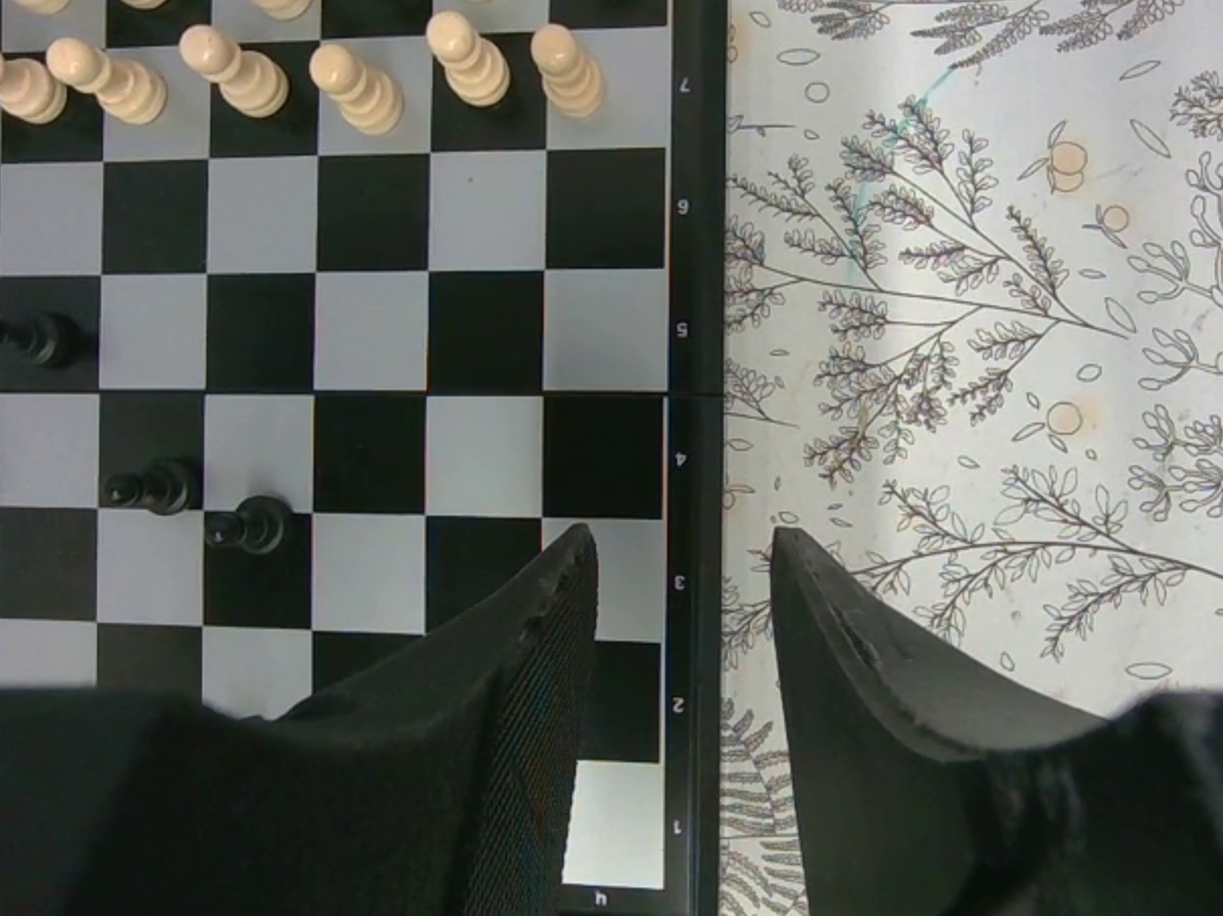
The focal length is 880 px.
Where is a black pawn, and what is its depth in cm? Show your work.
Location: (249, 530)
Opposite edges: (205, 524), (288, 524)
Apparent span = 288 - 205 = 83 px
Actual span ≈ 2.2 cm
Depth = focal length * actual span / apparent span = 880 * 2.2 / 83 = 23.3 cm
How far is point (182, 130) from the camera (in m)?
0.239
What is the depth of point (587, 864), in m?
0.227
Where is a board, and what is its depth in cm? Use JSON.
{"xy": [399, 314], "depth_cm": 23.3}
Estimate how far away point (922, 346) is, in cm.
23.6
